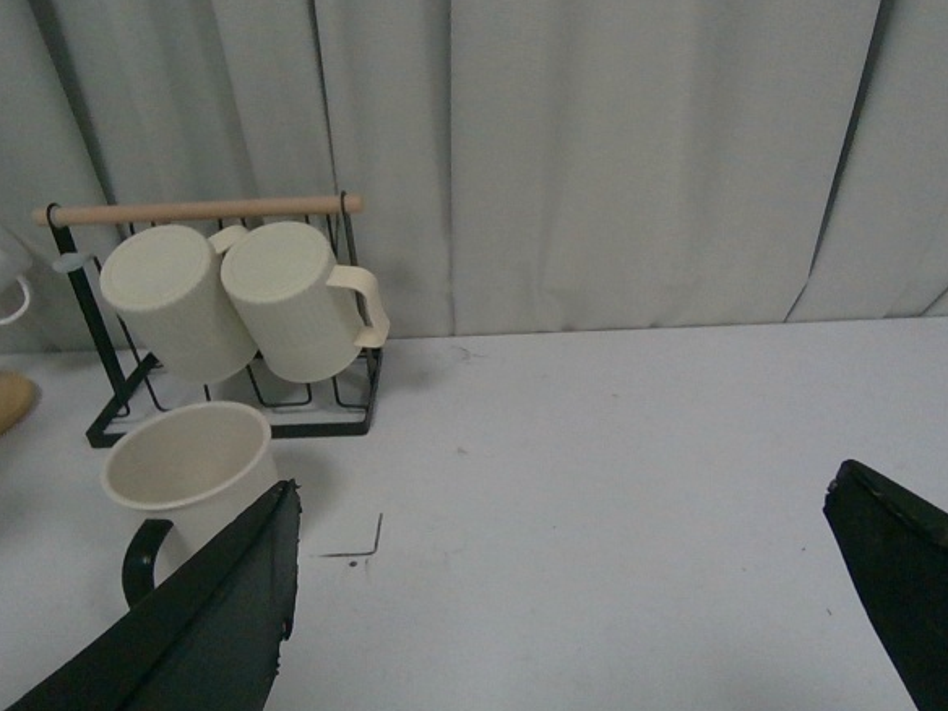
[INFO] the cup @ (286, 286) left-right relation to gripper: Left.
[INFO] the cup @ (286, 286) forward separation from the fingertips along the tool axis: 30.6 cm.
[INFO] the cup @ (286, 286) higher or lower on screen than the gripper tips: Higher.
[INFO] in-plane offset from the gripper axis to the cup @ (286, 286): 13.9 cm left / 11.2 cm down.
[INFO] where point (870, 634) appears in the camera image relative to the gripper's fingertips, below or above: Below.
